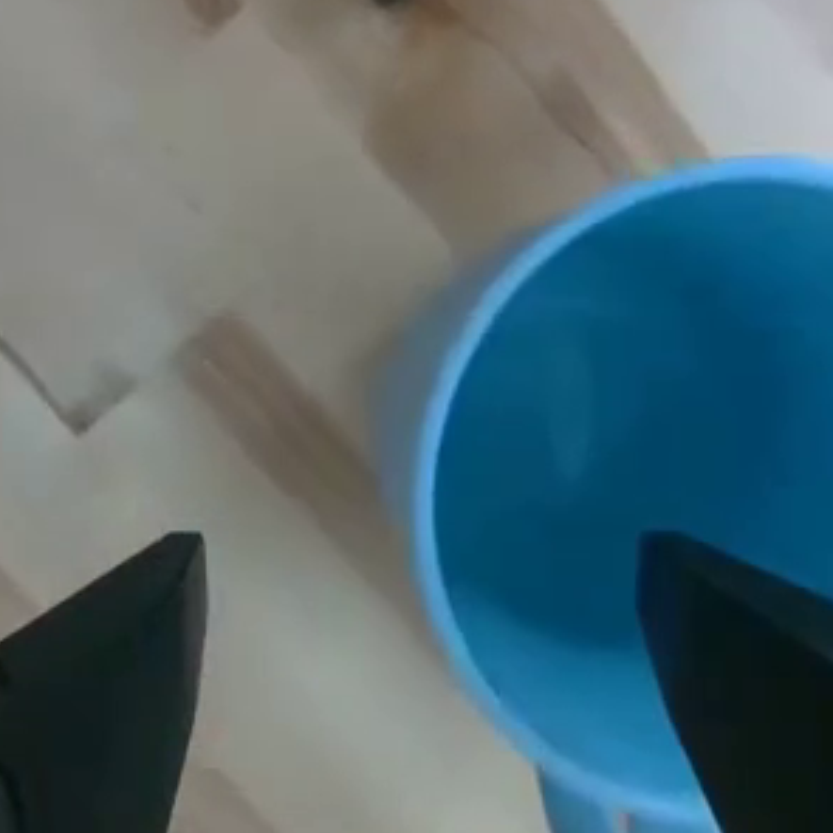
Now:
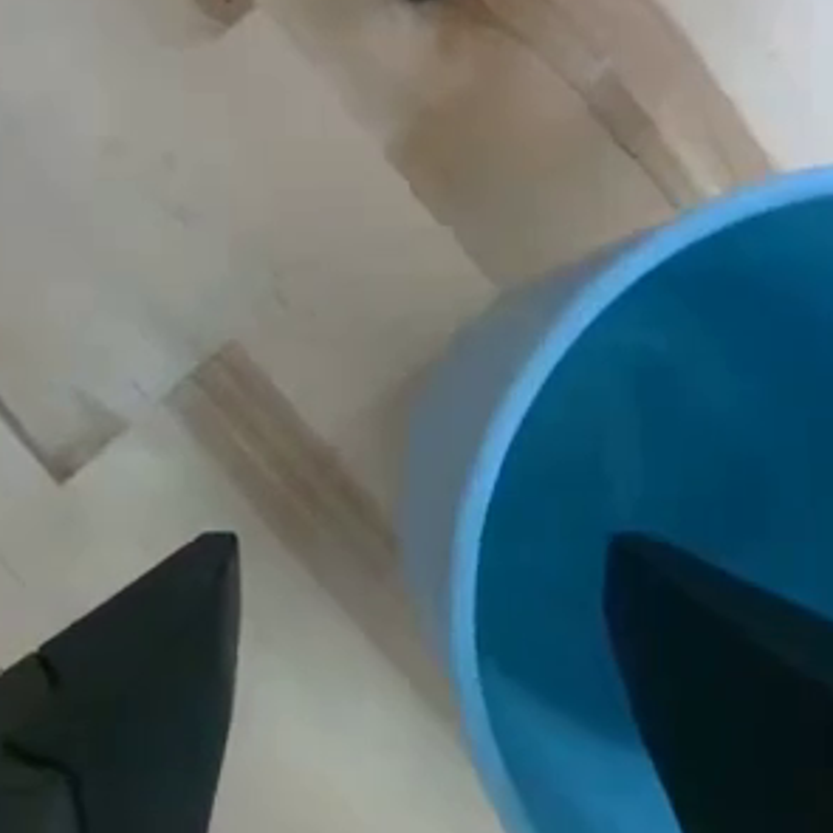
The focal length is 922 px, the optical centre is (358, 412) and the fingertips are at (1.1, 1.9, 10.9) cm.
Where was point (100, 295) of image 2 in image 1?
[110, 268]
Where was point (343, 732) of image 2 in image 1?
[328, 646]
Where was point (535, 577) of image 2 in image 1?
[493, 507]
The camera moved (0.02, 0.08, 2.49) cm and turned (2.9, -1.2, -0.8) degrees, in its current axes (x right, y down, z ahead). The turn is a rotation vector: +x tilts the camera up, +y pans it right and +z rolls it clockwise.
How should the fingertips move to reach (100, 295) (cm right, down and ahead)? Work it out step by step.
In image 1: (110, 268)
Lens distortion: small
With the camera's turn undone = (110, 268) rotated by (-2.9, 1.2, 0.8) degrees = (134, 313)
Parallax in x = 134 - 100 = 34 px
Pixels from centre = 134 - 358 = -224 px
Depth = (focal length * move right - pixels from centre * move ahead) / parallax = (922 * 0.02 - (-224) * 2.49) / 34 = (18.44 - (-557.76)) / 34 = 576.2 / 34 = 16.9 cm
Right of the camera = (x - centre x) * depth / focal length = (100 - 358) * 16.9 / 922 = -4.7 cm
Down from the camera = (y - centre y) * depth / focal length = (295 - 412) * 16.9 / 922 = -2.1 cm
Offset = (right, down, depth) - fingertips = (-4.7, -2.1, 16.9) - (1.1, 1.9, 10.9) = (-5.8, -4.0, 6.0) cm
Between the fingers? no
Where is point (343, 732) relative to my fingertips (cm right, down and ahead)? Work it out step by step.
In image 1: (328, 646)
Lens distortion: small
With the camera's turn undone = (328, 646) rotated by (-2.9, 1.2, 0.8) degrees = (343, 696)
Parallax in y = 696 - 732 = -36 px
Pixels from centre = 696 - 412 = 284 px
Depth = (focal length * move down - pixels from centre * move ahead) / parallax = (922 * 0.08 - 284 * 2.49) / (-36) = (73.76 - 707.16) / (-36) = -633.4 / (-36) = 17.6 cm
Right of the camera = (x - centre x) * depth / focal length = (343 - 358) * 17.6 / 922 = -0.3 cm
Down from the camera = (y - centre y) * depth / focal length = (732 - 412) * 17.6 / 922 = 6.1 cm
Offset = (right, down, depth) - fingertips = (-0.3, 6.1, 17.6) - (1.1, 1.9, 10.9) = (-1.4, 4.2, 6.7) cm
Between the fingers? no
